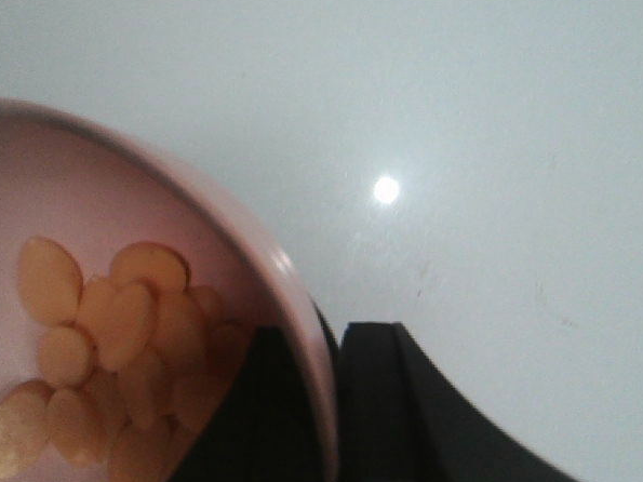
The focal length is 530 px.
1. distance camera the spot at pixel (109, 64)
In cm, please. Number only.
39.3
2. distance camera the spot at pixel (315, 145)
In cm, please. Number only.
37.2
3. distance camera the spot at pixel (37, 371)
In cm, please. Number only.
15.5
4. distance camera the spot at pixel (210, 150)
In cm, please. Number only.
36.8
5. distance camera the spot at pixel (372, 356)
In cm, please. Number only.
10.3
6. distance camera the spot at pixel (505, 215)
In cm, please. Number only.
35.6
